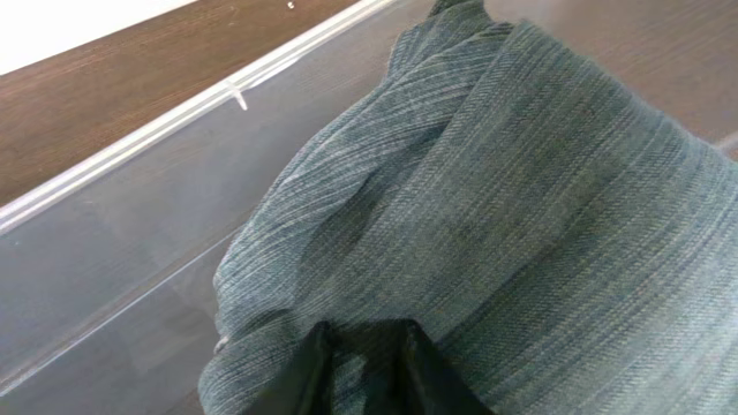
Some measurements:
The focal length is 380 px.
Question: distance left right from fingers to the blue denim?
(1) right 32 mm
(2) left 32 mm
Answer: 1

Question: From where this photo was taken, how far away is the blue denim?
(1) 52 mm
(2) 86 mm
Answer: 2

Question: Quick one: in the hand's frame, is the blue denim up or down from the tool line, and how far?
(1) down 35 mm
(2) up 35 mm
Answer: 2

